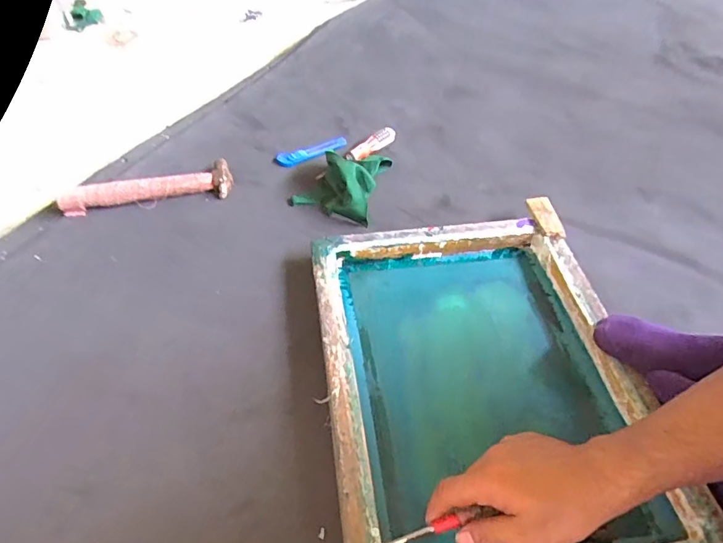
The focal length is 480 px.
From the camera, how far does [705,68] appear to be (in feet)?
3.055

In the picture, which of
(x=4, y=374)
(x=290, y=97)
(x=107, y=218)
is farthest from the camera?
(x=290, y=97)

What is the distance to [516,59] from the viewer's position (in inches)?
37.88

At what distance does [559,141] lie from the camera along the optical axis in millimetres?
850

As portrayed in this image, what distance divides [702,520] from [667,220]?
0.435 meters

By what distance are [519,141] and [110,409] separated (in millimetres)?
748

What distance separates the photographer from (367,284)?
654mm

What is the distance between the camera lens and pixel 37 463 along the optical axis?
0.518 meters

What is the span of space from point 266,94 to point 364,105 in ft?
0.633

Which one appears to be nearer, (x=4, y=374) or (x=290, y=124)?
(x=4, y=374)

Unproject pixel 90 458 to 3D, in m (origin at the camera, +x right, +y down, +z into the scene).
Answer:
(-0.298, 0.205, 0.522)

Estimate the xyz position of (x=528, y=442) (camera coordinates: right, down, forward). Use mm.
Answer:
(143, 147, 407)

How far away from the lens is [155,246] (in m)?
0.724

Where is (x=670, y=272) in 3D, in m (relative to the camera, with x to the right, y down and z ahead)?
(0.430, 0.001, 0.663)

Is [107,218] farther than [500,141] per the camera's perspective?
No

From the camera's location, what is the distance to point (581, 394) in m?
0.562

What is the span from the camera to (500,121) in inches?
33.13

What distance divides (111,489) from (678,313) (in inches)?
28.04

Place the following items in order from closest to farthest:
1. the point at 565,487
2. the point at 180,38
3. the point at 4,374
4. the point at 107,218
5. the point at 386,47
the point at 565,487 < the point at 4,374 < the point at 107,218 < the point at 386,47 < the point at 180,38

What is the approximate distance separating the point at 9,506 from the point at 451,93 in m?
0.930

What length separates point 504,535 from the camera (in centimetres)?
37.5

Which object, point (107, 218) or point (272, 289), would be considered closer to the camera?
point (272, 289)

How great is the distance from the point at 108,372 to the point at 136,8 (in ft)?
3.717
